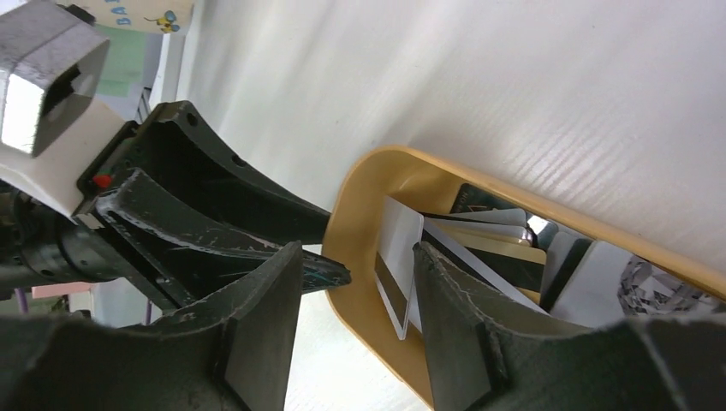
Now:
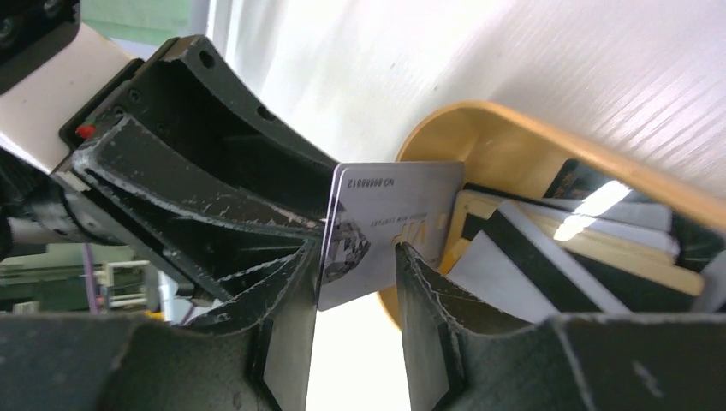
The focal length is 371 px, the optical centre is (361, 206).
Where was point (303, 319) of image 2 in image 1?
[280, 320]
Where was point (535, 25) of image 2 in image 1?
[444, 90]
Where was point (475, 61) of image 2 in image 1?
[403, 116]
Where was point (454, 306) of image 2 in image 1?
on the gripper
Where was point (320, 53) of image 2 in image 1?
[272, 109]
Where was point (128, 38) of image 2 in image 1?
hidden
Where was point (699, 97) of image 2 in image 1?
[552, 141]
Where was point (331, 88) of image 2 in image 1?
[283, 139]
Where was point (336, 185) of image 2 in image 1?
moved
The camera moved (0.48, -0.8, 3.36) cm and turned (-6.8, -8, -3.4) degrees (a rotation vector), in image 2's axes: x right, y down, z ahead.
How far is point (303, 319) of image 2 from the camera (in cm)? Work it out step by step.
Same point in image 1: (280, 320)
Lens distortion: small
Corrected for the turn = (280, 320) rotated by (6.8, 8, 3.4) degrees = (330, 268)
Shift in y = 268 − 319 = -51 px
Pixels from centre = 268 − 206 = 62 px
Depth = (focal length × move down − pixels from centre × move ahead) ÷ shift = (371 × (-0.8) − 62 × 3.36) ÷ (-51) = (-296.8 − 208.32) ÷ (-51) = -505.12 ÷ (-51) = 9.9 cm
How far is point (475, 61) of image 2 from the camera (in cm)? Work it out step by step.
Same point in image 1: (403, 116)
Lens distortion: small
Corrected for the turn = (403, 116) rotated by (6.8, 8, 3.4) degrees = (466, 69)
Shift in x = 466 − 475 = -9 px, too small to triangulate
Estimated depth ≈ 18.1 cm
